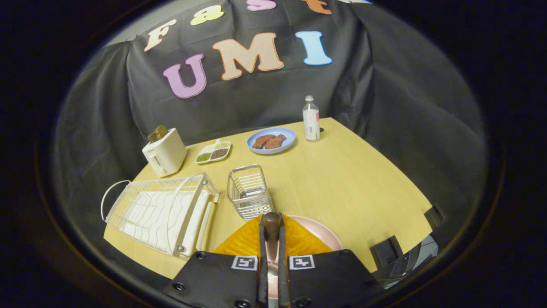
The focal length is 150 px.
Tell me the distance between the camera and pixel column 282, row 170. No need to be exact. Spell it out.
Four hundred forty-four millimetres
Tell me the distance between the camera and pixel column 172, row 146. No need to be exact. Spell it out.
Five hundred forty-three millimetres
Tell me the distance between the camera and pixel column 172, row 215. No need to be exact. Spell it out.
Three hundred twenty-one millimetres
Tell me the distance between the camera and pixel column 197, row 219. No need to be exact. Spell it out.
Two hundred ninety-eight millimetres
